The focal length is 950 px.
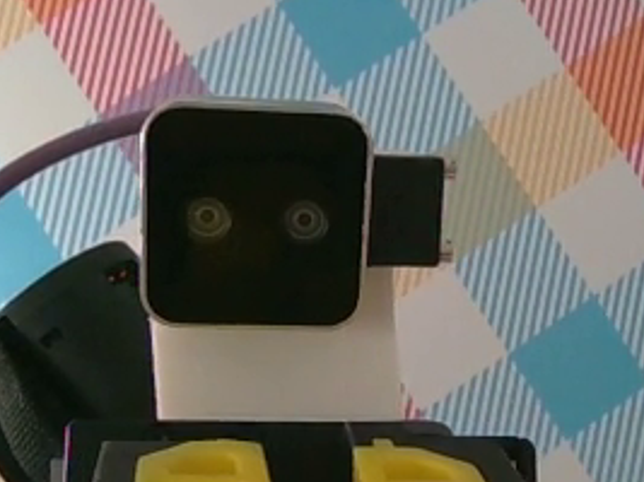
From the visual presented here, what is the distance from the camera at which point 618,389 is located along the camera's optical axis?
77.5 centimetres

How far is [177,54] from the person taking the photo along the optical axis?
795mm

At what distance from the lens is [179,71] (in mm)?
794

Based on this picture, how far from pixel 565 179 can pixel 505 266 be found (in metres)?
0.09

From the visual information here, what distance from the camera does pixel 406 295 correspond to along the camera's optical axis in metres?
0.78

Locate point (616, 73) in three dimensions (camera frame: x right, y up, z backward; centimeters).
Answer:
(25.0, 14.1, -80.1)

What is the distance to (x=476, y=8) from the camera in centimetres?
80.4

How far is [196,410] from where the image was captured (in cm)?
19.3

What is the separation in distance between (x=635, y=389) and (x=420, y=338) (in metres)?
0.18

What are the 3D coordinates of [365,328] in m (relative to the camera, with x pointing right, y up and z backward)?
(0.009, -0.018, -0.190)

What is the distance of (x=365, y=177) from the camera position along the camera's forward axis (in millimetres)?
182

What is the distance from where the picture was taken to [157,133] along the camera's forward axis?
0.18 meters

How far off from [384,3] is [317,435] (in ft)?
2.19

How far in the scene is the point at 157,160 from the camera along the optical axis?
18.0 centimetres

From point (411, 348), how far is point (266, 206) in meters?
0.61

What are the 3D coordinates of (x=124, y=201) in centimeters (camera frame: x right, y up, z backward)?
(-16.0, 3.1, -78.2)

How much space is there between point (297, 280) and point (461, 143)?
62.6 centimetres
